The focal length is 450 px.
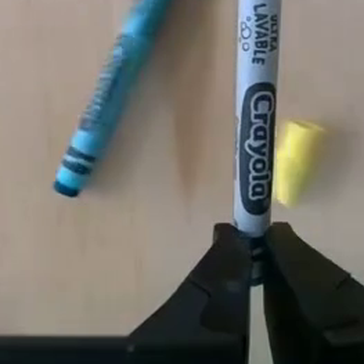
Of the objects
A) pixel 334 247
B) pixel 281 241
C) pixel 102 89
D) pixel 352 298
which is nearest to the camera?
pixel 352 298

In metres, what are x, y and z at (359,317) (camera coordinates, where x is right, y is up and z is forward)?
(0.024, -0.019, 0.061)

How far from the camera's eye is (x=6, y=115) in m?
0.136

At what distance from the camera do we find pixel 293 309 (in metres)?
0.070

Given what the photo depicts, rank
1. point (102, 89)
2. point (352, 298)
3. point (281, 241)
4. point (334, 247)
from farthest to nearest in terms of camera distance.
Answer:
point (334, 247) → point (102, 89) → point (281, 241) → point (352, 298)

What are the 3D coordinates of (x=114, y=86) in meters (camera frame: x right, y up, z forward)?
(-0.018, 0.026, 0.122)

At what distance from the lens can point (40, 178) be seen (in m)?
0.141

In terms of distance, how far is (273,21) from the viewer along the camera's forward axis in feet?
0.285

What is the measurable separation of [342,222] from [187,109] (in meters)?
0.061

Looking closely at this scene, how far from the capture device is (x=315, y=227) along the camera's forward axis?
143 mm

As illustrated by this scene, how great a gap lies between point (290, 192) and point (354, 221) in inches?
1.04

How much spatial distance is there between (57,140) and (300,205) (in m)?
0.078

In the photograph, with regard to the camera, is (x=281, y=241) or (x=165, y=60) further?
(x=165, y=60)

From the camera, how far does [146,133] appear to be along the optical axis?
0.447ft

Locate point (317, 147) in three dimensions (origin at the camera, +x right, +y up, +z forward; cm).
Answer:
(4.1, 1.0, 13.1)

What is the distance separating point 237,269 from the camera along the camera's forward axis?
0.257ft

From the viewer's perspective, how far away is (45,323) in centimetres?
15.6

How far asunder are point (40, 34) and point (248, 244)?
85 mm

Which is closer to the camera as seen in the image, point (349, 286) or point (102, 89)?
point (349, 286)

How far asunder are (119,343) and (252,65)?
67 millimetres

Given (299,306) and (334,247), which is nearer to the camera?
(299,306)

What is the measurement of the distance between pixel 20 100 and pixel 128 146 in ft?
0.112

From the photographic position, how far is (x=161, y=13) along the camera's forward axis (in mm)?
120
